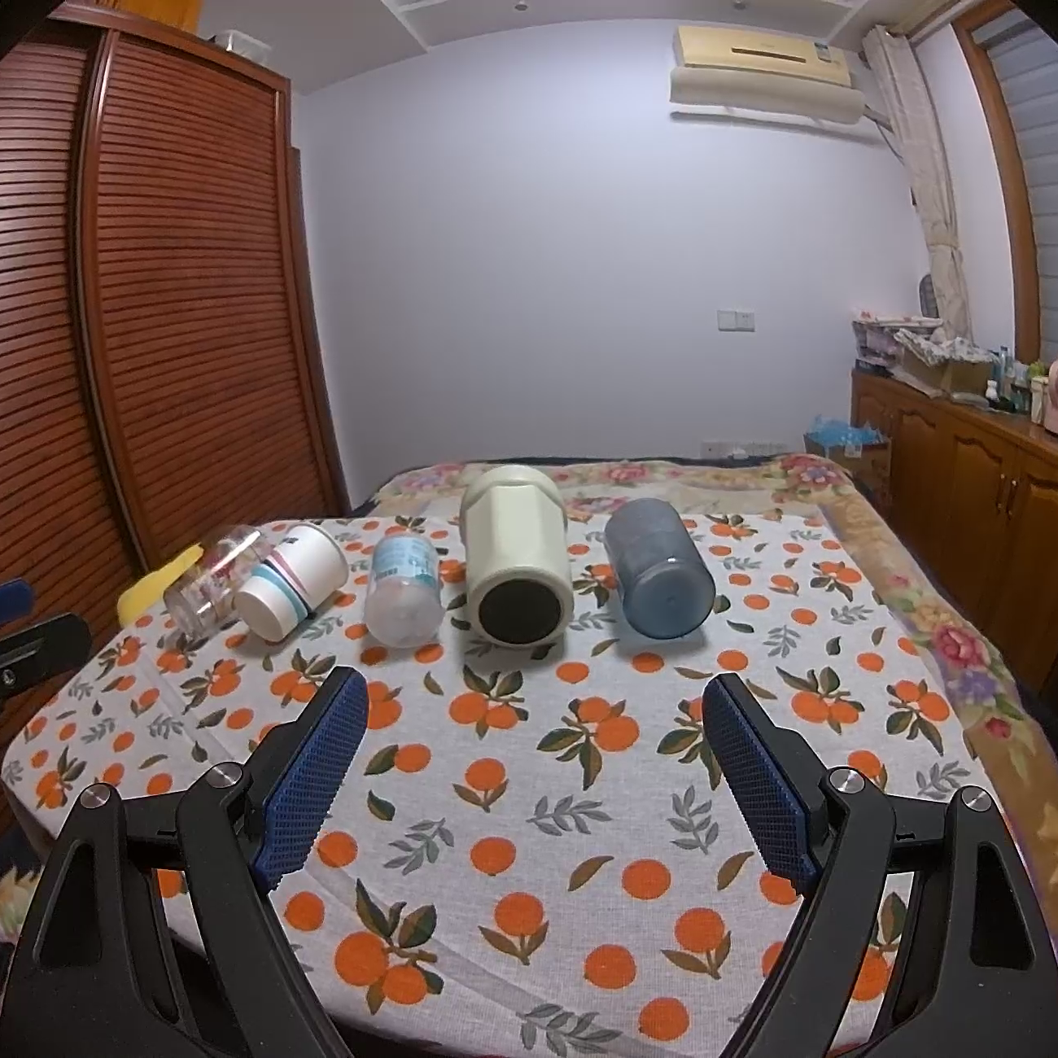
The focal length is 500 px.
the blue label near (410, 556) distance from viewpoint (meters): 0.352
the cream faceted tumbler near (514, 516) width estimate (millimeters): 66
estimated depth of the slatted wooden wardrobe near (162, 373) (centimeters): 76.0
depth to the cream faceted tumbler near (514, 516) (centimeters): 34.7
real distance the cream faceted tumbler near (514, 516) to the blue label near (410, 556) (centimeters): 8.1
